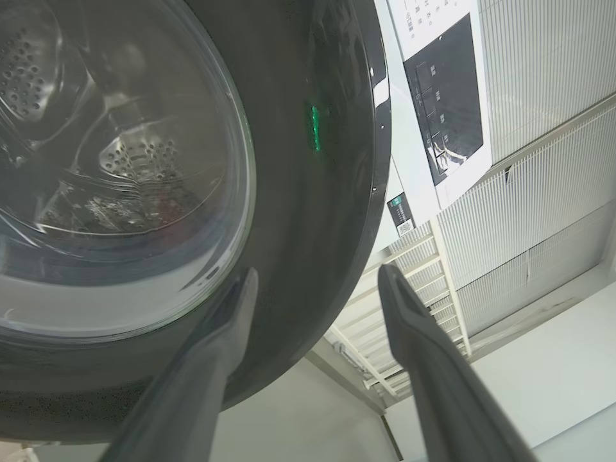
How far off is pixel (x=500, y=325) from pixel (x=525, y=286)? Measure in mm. 409
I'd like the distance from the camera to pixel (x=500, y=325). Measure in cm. 244.9
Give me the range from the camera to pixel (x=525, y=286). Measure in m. 2.251
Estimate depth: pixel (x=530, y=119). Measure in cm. 145.5
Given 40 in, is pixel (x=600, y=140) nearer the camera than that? No
